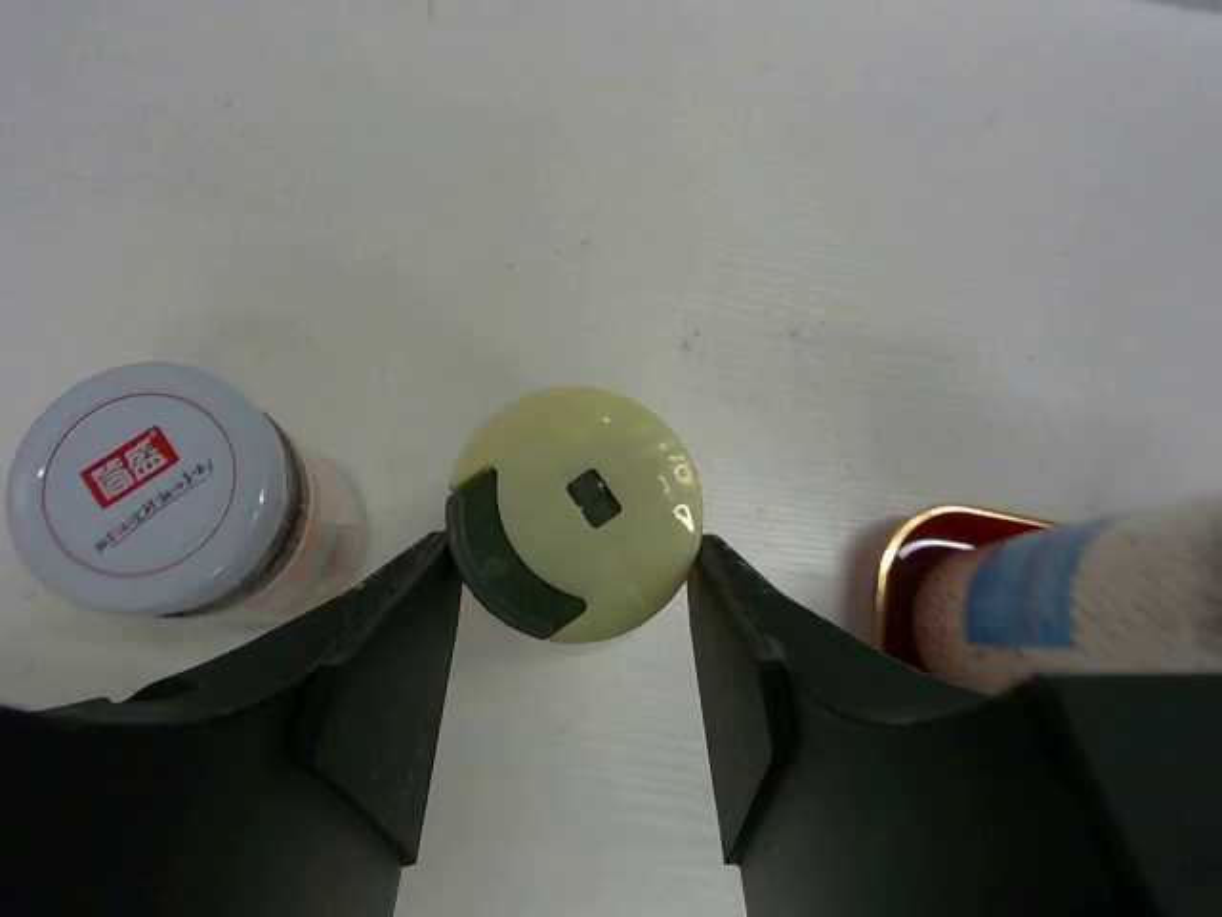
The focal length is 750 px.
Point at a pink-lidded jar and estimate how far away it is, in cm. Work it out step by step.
Location: (163, 497)
Opposite edges: (186, 367), (186, 614)
Span in the image = 614 − 367 = 247 px
True span ≈ 6.0 cm
Distance = focal length × true span ÷ span in the image = 750 × 6.0 ÷ 247 = 18.2 cm
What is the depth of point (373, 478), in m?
0.27
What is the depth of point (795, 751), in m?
0.07
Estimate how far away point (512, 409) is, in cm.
14.0
